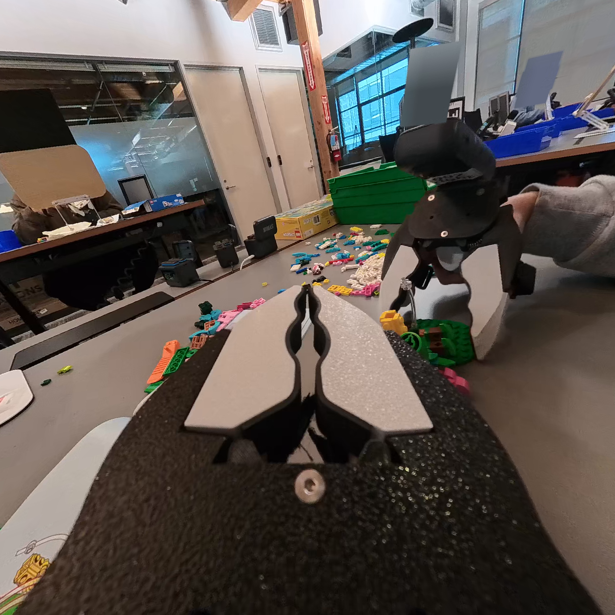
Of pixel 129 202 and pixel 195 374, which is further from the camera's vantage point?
pixel 129 202

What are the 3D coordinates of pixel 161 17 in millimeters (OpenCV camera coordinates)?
(-1729, -3444, 3064)

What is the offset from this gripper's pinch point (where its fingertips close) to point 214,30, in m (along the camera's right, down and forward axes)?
(-1.247, -3.706, 3.314)

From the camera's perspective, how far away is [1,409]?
294 mm

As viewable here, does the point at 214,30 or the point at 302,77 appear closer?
the point at 214,30

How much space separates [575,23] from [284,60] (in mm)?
4451

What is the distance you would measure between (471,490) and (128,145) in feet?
14.21

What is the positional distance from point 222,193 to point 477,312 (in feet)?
14.55

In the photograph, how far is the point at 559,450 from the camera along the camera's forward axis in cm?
14.3

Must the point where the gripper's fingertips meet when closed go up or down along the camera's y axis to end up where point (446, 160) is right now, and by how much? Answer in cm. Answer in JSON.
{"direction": "up", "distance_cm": 9.3}

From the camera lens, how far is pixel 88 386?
1.016ft

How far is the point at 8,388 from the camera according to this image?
1.111 ft

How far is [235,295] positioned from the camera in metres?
0.46

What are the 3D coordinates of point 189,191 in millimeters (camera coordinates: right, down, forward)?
(-1712, -1684, 3731)

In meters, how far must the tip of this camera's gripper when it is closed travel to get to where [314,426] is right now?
0.11

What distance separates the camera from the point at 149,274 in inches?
65.31

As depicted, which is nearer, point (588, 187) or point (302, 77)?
point (588, 187)

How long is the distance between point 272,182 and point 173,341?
4.78m

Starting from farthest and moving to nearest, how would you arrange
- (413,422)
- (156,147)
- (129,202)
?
(156,147), (129,202), (413,422)

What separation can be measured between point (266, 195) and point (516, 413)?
4.94 m

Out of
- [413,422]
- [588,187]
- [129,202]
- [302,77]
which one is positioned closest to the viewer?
[413,422]

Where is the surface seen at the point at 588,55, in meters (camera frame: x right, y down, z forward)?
(4.236, -3.796, 3.893)

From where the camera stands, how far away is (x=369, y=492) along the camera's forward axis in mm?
49

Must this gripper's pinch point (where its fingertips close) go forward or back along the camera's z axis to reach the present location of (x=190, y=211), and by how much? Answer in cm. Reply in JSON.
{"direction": "forward", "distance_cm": 161.5}

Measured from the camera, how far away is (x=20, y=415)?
28.7 centimetres

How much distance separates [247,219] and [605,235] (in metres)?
4.58

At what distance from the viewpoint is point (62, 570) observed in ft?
0.14
